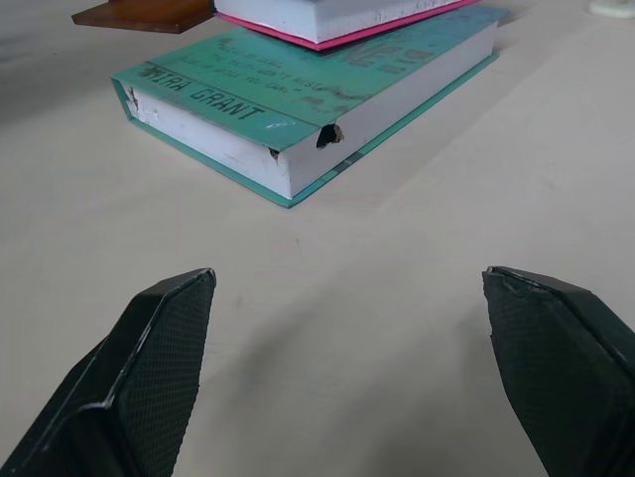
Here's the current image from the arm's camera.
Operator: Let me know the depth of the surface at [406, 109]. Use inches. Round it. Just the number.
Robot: 9
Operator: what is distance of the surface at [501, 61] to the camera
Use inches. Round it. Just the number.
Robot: 12
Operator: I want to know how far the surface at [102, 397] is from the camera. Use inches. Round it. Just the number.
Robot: 2
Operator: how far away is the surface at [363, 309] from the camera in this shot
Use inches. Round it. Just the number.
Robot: 6
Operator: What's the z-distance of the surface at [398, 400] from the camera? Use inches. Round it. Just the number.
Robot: 5
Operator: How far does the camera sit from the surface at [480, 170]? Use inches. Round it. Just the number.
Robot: 8
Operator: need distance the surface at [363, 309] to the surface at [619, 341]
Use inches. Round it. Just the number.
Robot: 4
